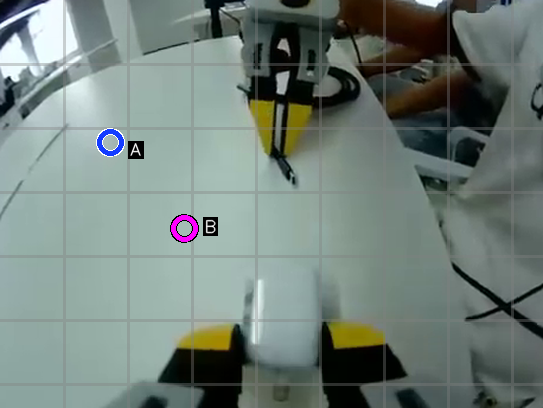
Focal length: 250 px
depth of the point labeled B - 0.18 m
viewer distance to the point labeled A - 0.29 m
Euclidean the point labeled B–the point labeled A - 0.21 m
